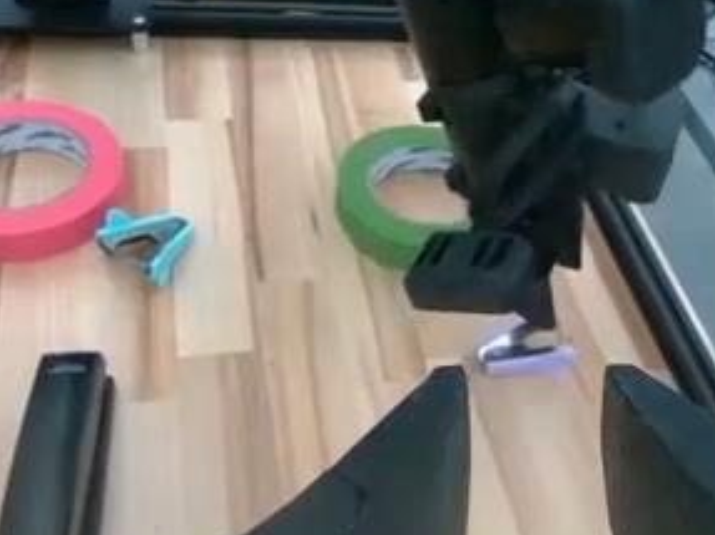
1. Which one is more distant from the lens: the spot at pixel [108, 523] or the spot at pixel [497, 53]?
spot at pixel [108, 523]
2. Which one is more distant from the lens: the spot at pixel [402, 304] or the spot at pixel [80, 374]?
spot at pixel [402, 304]
3. does the spot at pixel [624, 329] sit further than 280 mm away from the lens
yes
4. Guess how far the spot at pixel [591, 352] is from the lens. Give it in mm. Just the number.
498
5. How far away from the viewer does the spot at pixel [51, 352] sit? Give it in mm. Just the number.
462
